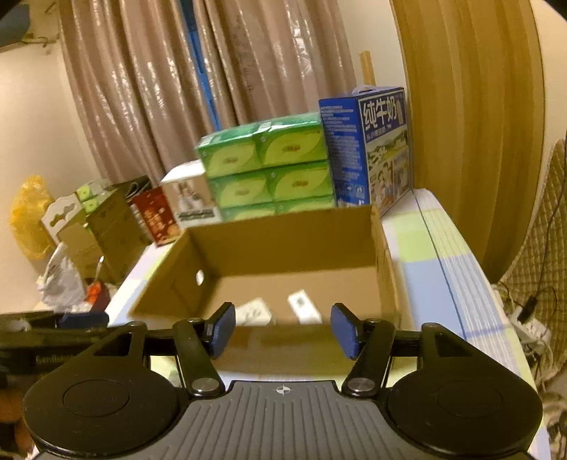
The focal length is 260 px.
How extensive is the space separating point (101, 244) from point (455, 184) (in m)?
1.425

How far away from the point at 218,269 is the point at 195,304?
8.9 centimetres

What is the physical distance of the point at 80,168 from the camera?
1572 millimetres

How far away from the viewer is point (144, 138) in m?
1.401

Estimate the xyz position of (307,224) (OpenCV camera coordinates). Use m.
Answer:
(0.040, -0.031, 0.429)

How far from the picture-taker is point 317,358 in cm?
28.6

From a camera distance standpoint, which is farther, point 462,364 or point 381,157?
point 381,157

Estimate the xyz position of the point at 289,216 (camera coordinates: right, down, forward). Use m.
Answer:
(0.011, -0.044, 0.425)

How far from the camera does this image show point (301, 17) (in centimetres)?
98.2

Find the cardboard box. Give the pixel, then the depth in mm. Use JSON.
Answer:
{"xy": [284, 244], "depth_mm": 461}

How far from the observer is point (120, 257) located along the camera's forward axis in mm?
1193

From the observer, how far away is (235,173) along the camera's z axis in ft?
1.806

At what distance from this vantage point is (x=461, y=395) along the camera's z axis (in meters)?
0.045

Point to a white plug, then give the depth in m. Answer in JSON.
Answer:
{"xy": [253, 312], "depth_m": 0.402}

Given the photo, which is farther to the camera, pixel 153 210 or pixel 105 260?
pixel 105 260

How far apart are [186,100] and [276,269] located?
1.316m

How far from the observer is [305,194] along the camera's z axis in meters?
0.559

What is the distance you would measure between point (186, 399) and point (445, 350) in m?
0.079

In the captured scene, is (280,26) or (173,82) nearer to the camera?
(280,26)
